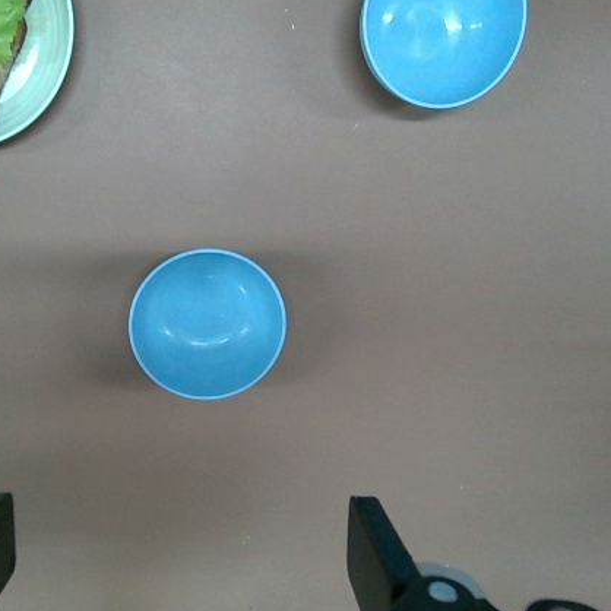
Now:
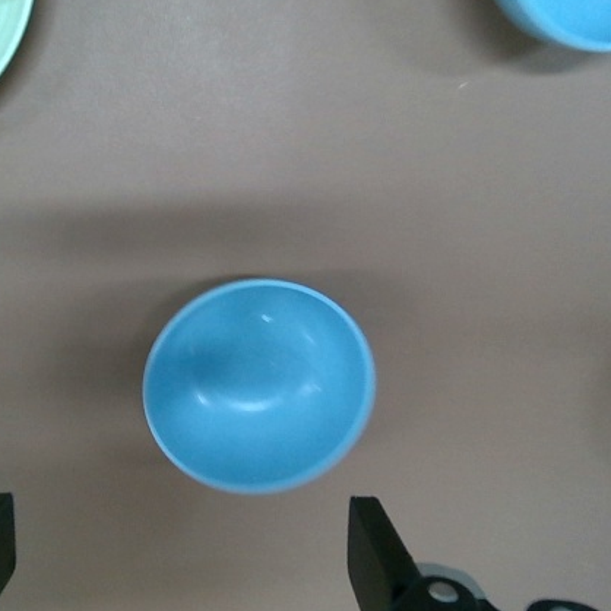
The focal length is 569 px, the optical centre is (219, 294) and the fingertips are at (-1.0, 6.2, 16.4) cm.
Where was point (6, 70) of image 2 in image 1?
[48, 107]
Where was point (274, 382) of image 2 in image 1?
[221, 326]
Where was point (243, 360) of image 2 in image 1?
[199, 310]
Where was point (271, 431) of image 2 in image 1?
[219, 361]
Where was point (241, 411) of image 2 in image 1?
[200, 346]
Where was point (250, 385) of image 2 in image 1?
[204, 329]
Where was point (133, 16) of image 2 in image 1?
[133, 73]
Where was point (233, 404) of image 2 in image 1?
[193, 342]
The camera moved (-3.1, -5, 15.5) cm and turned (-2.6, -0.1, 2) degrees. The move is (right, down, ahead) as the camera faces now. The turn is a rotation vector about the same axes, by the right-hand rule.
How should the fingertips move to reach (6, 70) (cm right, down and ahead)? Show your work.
Same point in image 1: (48, 107)
Lens distortion: small
With the camera's turn undone = (48, 107) rotated by (2.6, 0.1, -2) degrees = (39, 84)
Shift in x = 39 − 6 = 33 px
Pixels from centre = 39 − 219 = -180 px
Depth = (focal length × move right − pixels from centre × move ahead) / shift = (569 × (-3.1) − (-180) × 15.5) / 33 = (-1763.9 − (-2790)) / 33 = 1026.1 / 33 = 31.1 cm
Right of the camera ≈ -11.8 cm
Down from the camera ≈ -12.4 cm
Offset = (right, down, depth) − fingertips = (-11.8, -12.4, 31.1) − (-1.0, 6.2, 16.4) = (-10.8, -18.6, 14.7) cm
If I closed now, would that point be between the fingertips? no
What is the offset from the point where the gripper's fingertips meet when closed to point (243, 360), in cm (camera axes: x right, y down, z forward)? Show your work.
Same point in image 1: (199, 310)
Lens distortion: small
With the camera's turn undone = (199, 310) rotated by (2.6, 0.1, -2) degrees = (200, 285)
Shift in y = 285 − 360 = -75 px
Pixels from centre = 285 − 294 = -9 px
Depth = (focal length × move down − pixels from centre × move ahead) / shift = (569 × (-5) − (-9) × 15.5) / (-75) = (-2845 − (-139.5)) / (-75) = -2705.5 / (-75) = 36.1 cm
Right of the camera = (x − centre x) × depth / focal length = (243 − 219) × 36.1 / 569 = 1.5 cm
Down from the camera = (y − centre y) × depth / focal length = (360 − 294) × 36.1 / 569 = 4.2 cm
Offset = (right, down, depth) − fingertips = (1.5, 4.2, 36.1) − (-1.0, 6.2, 16.4) = (2.5, -2.0, 19.7) cm
If I closed now, would that point be between the fingertips? no
